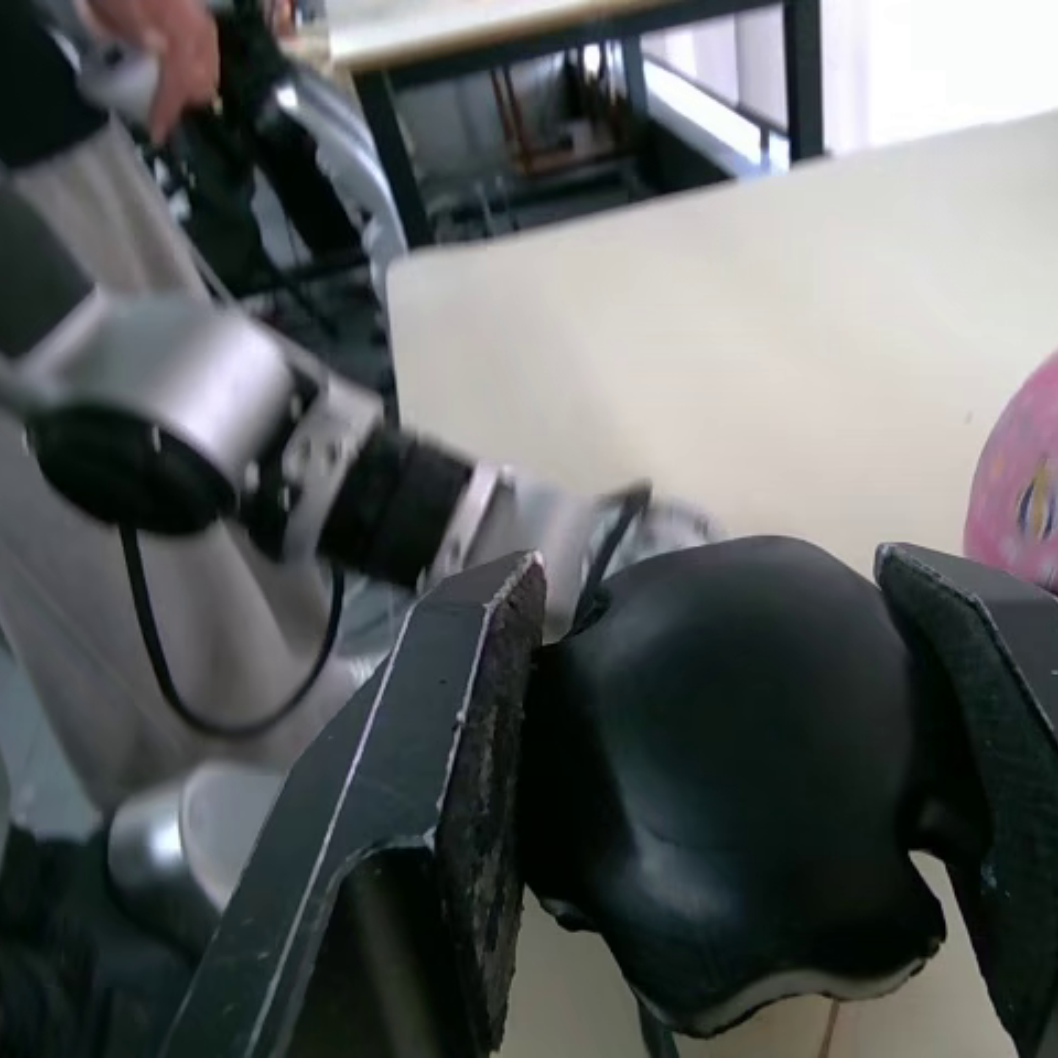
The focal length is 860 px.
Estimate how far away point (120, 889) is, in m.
0.428
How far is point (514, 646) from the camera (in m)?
0.084
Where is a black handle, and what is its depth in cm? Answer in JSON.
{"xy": [728, 792], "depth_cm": 7.0}
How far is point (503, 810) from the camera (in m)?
0.074
